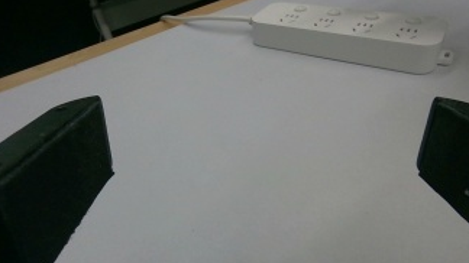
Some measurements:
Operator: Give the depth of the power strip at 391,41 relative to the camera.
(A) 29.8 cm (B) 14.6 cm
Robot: A
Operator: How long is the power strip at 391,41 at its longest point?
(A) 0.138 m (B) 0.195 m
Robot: B
